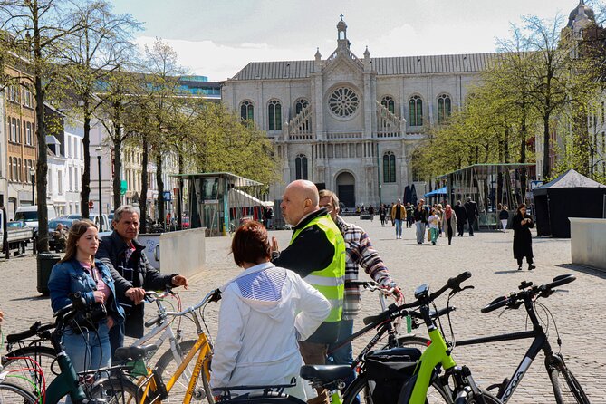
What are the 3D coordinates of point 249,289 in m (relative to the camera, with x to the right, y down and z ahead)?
(-0.25, 0.42, 4.36)

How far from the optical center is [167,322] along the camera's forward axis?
19.7 ft

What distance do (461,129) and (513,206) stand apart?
738 centimetres

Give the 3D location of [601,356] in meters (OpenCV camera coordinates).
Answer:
(3.04, 1.57, 9.30)

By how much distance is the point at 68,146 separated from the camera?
238ft

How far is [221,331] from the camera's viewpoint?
4.34 meters

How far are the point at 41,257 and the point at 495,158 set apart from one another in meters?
47.0

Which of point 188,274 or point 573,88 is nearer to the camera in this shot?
point 188,274

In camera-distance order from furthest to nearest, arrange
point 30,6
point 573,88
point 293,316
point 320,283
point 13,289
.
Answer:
point 573,88, point 30,6, point 13,289, point 320,283, point 293,316

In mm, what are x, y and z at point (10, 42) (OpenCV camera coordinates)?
(-7595, -4150, 23781)

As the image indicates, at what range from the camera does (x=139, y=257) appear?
7.04 metres

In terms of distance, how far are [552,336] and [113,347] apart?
5931 millimetres

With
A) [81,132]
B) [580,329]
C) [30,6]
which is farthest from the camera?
[81,132]

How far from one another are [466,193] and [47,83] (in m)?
30.3

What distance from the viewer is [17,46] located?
2372 cm

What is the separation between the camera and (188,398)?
5688mm

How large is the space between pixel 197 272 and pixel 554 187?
18446mm

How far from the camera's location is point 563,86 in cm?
4197

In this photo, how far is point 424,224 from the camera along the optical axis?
3594cm

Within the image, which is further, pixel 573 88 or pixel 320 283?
pixel 573 88

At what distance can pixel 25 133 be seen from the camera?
6022cm

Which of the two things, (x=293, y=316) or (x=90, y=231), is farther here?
(x=90, y=231)

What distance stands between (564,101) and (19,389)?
38.4 metres
